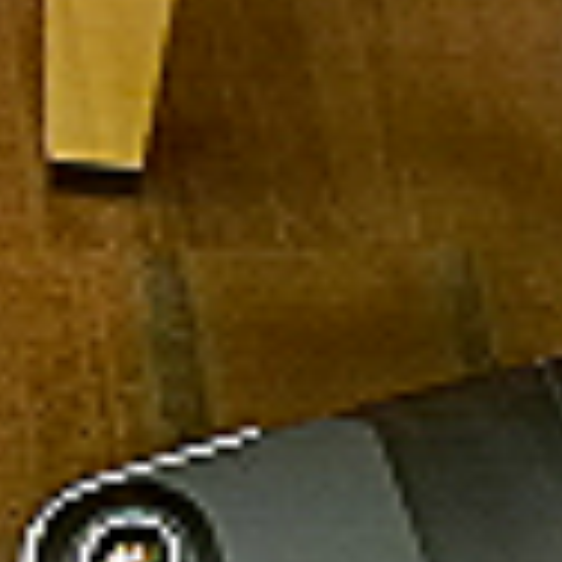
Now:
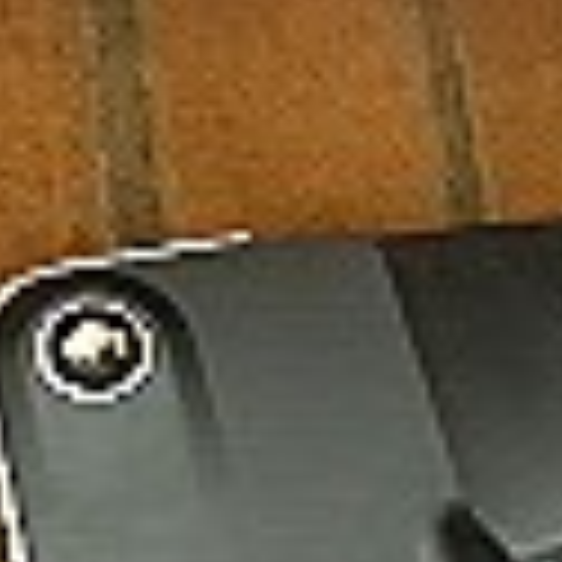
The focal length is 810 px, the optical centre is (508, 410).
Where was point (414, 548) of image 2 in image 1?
out of view
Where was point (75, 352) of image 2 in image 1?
out of view
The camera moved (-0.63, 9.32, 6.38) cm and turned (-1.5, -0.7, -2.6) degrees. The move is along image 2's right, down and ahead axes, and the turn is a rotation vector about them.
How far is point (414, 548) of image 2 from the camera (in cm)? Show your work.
In image 1: out of view, so can't triangulate
Estimated depth ≈ 45.5 cm
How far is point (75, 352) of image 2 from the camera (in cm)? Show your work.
In image 1: out of view, so can't triangulate
Estimated depth ≈ 41.8 cm
